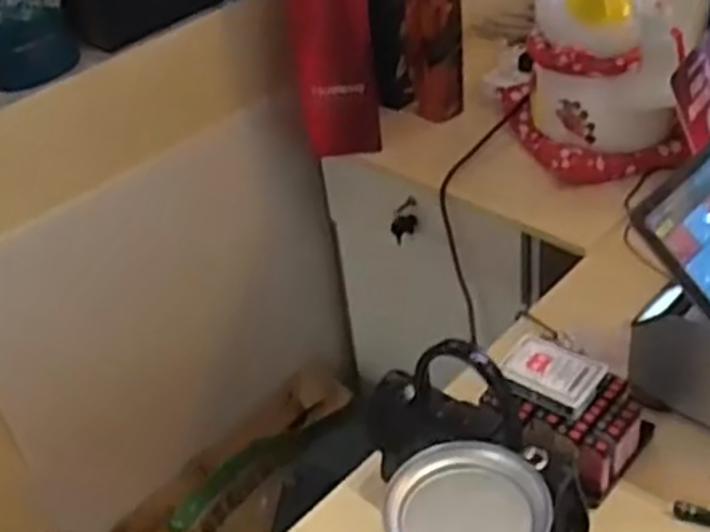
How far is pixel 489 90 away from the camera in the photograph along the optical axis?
1384 mm

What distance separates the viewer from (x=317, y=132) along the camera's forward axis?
1.270 m

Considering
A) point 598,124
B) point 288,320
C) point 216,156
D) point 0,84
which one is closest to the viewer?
point 0,84

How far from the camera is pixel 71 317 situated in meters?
1.190

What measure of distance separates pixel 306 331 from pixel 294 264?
11.6cm

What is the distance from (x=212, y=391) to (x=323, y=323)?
0.703 feet

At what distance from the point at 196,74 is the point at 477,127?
1.447 feet

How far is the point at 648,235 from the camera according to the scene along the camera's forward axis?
69.9cm

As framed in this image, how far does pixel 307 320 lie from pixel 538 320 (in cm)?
54.3

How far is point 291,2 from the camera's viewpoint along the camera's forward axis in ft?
3.858

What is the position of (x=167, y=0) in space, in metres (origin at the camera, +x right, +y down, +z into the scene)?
(-0.239, -0.339, 1.165)

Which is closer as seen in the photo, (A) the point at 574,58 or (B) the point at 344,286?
(A) the point at 574,58

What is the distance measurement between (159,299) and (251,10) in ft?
1.389

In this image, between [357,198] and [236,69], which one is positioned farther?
[357,198]

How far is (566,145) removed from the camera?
118.4 centimetres

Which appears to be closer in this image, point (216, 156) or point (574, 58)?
point (574, 58)

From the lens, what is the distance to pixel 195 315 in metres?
1.344

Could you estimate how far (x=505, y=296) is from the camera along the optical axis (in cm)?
123.1

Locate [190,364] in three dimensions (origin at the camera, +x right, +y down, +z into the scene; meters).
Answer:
(-0.242, 0.144, 1.351)

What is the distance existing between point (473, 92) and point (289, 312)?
0.449m

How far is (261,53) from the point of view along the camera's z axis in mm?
1289

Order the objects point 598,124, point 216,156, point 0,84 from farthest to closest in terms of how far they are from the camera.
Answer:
point 216,156 > point 598,124 > point 0,84

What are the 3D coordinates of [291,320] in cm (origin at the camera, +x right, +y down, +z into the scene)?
(-10.1, 8.7, 145.8)
